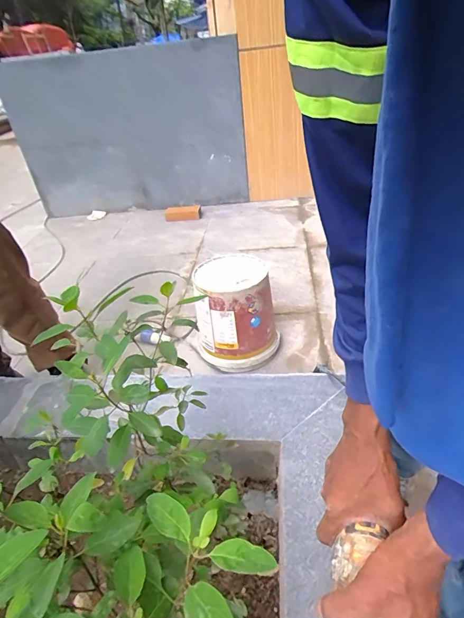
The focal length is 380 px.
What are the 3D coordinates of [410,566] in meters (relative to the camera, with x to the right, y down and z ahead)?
(0.154, 0.221, 0.324)

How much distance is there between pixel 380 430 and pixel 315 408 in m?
0.275

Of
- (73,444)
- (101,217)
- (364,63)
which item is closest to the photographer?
(364,63)

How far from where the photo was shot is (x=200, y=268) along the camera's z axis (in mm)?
1268

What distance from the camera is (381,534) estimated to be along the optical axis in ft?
1.270

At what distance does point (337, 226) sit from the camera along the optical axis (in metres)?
0.355

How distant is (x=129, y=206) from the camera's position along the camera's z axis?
2.623m

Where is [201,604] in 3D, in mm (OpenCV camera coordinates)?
(-19, 177, 226)

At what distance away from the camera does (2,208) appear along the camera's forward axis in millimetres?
2346

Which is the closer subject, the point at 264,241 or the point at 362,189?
the point at 362,189

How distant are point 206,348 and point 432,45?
1.197m

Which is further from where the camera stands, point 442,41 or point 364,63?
point 364,63

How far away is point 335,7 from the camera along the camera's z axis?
0.244 m

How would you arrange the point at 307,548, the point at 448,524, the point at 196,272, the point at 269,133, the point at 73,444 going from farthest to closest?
the point at 269,133
the point at 196,272
the point at 307,548
the point at 73,444
the point at 448,524

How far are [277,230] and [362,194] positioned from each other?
184.8 cm

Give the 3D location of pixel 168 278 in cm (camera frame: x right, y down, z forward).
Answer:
(-31.7, -15.3, 189.9)

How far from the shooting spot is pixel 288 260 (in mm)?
1837

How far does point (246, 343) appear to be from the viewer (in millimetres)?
1249

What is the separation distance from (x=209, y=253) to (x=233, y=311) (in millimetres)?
923

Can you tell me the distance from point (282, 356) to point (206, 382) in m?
0.650

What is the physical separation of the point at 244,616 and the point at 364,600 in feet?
0.878

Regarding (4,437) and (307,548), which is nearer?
(307,548)

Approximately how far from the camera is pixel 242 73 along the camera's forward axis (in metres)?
2.020
